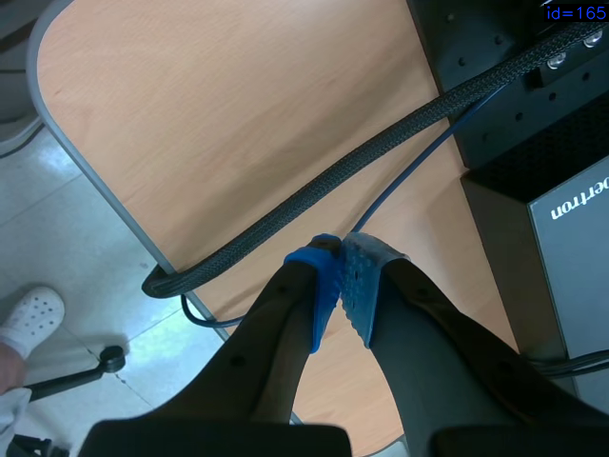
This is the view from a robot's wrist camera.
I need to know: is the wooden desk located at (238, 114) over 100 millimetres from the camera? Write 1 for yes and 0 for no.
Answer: 1
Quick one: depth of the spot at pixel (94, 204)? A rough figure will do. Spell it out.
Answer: nine hundred thirty-eight millimetres
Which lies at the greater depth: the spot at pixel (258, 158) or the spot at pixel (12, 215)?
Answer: the spot at pixel (12, 215)
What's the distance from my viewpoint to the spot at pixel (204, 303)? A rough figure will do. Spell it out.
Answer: two hundred ninety-seven millimetres
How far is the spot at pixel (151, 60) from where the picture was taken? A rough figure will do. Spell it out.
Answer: two hundred thirty millimetres
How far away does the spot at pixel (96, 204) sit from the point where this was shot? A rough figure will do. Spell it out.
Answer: nine hundred thirty-nine millimetres
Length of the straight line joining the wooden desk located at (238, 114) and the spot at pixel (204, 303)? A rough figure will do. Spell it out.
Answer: one hundred forty-seven millimetres
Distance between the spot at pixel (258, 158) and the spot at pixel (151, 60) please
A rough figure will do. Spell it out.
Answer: eighty-nine millimetres
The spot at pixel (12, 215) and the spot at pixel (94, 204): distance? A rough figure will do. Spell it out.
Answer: one hundred ninety-two millimetres
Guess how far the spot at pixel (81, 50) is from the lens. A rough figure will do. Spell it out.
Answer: two hundred twenty-one millimetres
